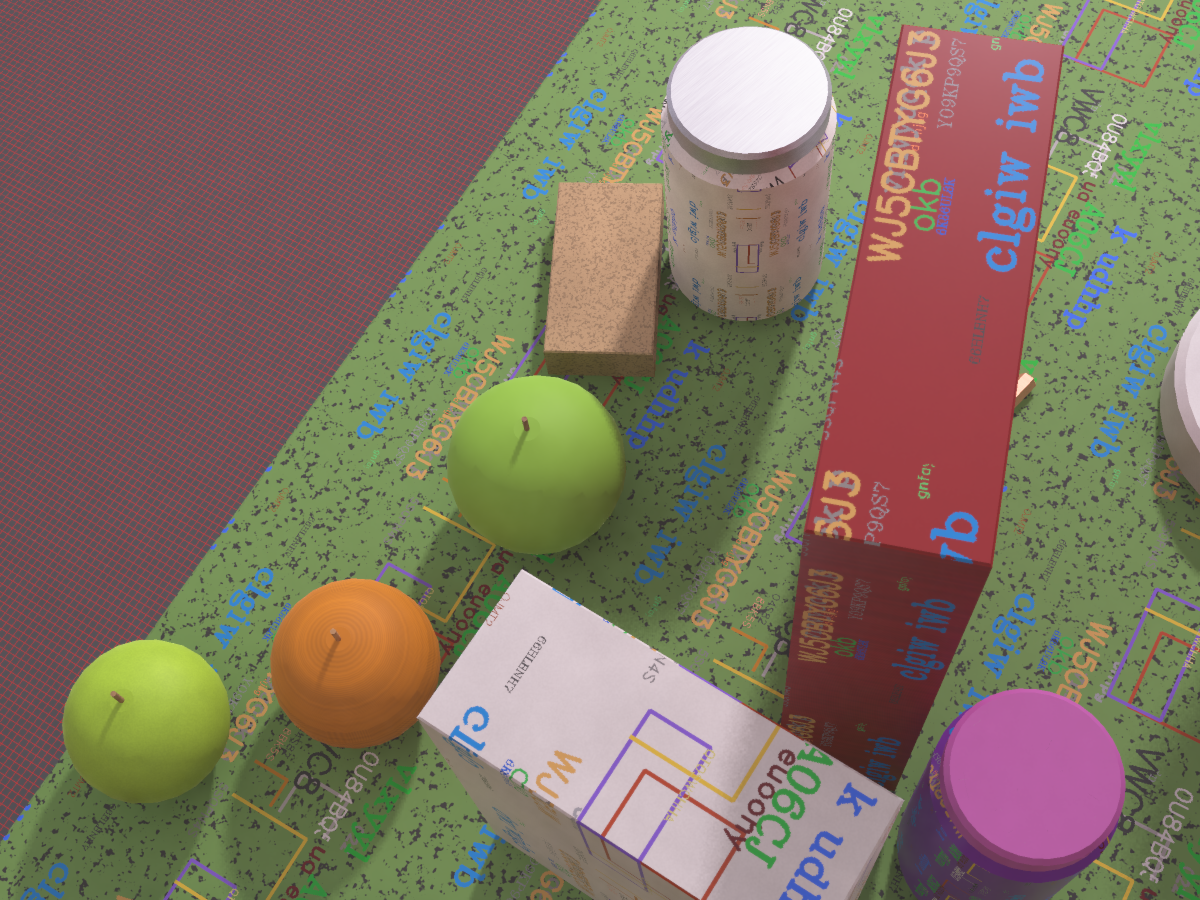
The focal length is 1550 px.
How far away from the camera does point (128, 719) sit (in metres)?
0.661

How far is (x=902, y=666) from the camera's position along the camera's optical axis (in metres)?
0.530

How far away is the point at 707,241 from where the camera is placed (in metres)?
0.732

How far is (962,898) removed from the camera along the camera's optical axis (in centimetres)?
60.6

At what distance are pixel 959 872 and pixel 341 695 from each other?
26.4 cm

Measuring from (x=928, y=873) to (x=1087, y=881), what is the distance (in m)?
0.095

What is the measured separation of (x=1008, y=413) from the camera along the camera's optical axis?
1.487 feet

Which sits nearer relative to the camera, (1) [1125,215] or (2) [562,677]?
(2) [562,677]

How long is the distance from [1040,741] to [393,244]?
1.482 metres

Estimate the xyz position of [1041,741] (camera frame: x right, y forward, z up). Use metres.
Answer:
(0.156, 0.548, -0.103)

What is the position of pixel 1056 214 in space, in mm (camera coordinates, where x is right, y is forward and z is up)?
(239, 809, 123)

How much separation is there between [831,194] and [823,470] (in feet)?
1.328

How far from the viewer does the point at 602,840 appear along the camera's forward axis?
49.8cm

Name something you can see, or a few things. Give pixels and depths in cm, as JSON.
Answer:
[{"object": "jar", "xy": [747, 171], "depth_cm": 67.7}]

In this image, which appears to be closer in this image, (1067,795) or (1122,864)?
(1067,795)

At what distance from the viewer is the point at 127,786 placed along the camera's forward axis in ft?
2.187

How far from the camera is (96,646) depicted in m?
1.728

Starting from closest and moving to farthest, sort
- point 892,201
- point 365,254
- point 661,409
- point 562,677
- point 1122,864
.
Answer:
point 892,201 < point 562,677 < point 1122,864 < point 661,409 < point 365,254
